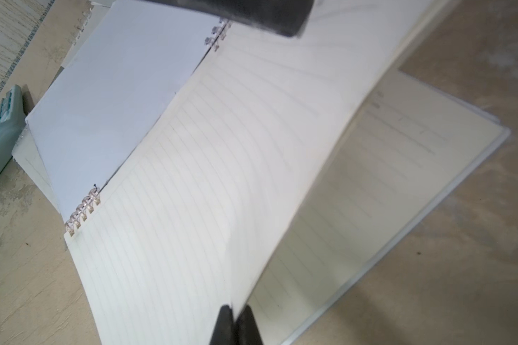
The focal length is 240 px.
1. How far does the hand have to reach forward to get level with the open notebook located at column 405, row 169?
Around 54 mm
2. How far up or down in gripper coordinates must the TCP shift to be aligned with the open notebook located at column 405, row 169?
41 mm up
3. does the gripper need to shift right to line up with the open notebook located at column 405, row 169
Yep
